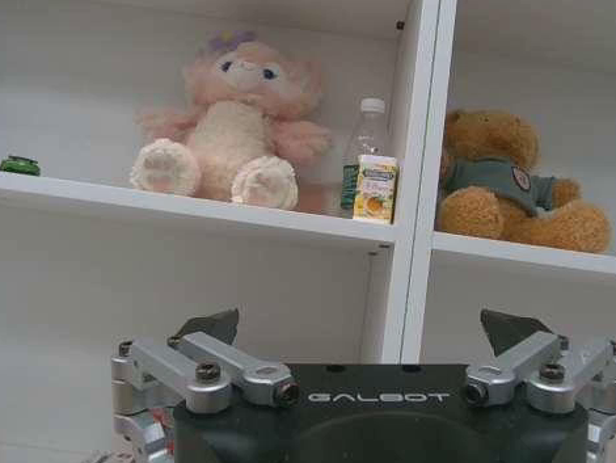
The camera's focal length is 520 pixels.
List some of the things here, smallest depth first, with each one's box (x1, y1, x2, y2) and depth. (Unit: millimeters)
yellow juice carton: [354, 155, 398, 224]; 573 mm
pink plush toy: [130, 33, 330, 210]; 649 mm
clear plastic bottle: [339, 98, 391, 218]; 668 mm
brown plush toy: [438, 110, 611, 253]; 687 mm

